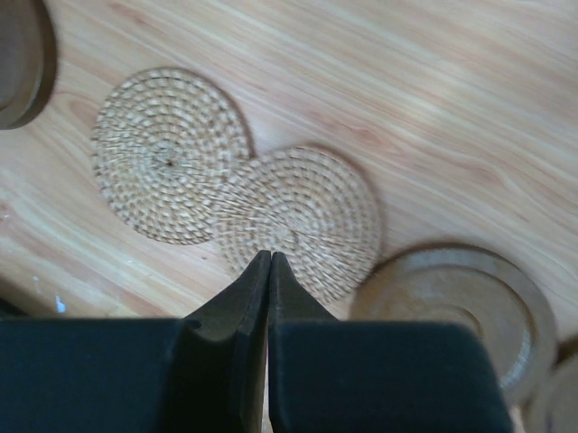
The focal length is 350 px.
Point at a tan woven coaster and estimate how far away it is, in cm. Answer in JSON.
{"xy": [307, 207], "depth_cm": 20.0}
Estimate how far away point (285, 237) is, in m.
0.21
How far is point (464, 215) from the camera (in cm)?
18.6
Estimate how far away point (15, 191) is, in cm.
25.1
